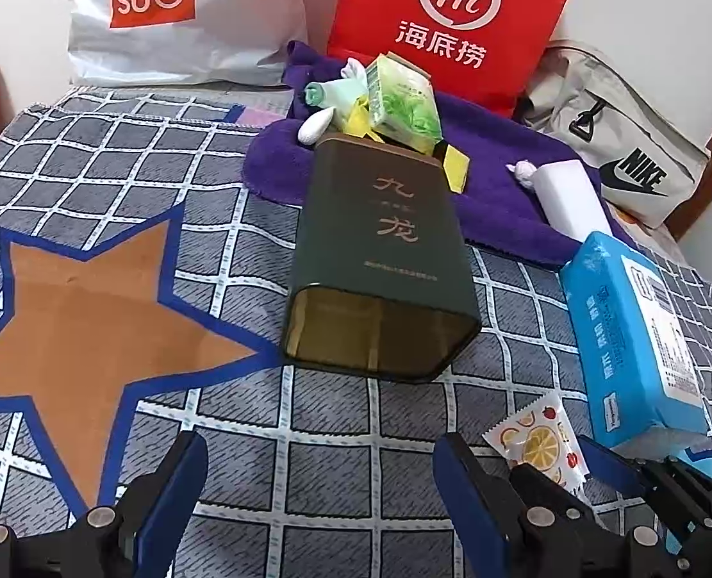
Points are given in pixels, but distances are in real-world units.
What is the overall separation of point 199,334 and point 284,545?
106 mm

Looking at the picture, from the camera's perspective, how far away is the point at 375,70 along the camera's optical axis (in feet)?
0.907

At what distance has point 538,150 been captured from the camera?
0.418 m

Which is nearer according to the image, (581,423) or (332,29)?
(581,423)

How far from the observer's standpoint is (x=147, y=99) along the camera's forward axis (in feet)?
0.977

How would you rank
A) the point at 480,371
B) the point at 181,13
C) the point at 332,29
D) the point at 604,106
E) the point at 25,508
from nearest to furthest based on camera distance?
1. the point at 25,508
2. the point at 480,371
3. the point at 181,13
4. the point at 332,29
5. the point at 604,106

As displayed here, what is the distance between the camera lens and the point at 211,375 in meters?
0.169

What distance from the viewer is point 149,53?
0.284 metres

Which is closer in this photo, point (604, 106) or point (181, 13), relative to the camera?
point (181, 13)

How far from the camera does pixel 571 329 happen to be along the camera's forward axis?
26.9 cm

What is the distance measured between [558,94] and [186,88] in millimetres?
425

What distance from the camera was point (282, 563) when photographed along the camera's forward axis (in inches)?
4.96

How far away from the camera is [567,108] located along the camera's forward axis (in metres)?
0.409

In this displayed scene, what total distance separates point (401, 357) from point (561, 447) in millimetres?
119

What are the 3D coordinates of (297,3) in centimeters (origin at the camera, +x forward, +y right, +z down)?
(31.8, -4.9, -29.0)

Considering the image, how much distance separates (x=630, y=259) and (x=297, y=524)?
0.289 m

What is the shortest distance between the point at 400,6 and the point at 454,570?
1.494 feet

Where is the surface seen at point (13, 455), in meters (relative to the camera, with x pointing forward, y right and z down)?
(0.112, -0.150, 0.069)

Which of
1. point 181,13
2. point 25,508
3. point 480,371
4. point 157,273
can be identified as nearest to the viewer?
point 25,508

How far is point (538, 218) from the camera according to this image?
34.3 centimetres

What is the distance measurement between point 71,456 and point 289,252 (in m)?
0.160

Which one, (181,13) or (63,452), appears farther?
(181,13)

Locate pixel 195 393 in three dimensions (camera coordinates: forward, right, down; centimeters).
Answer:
(16.1, -7.1, 4.6)
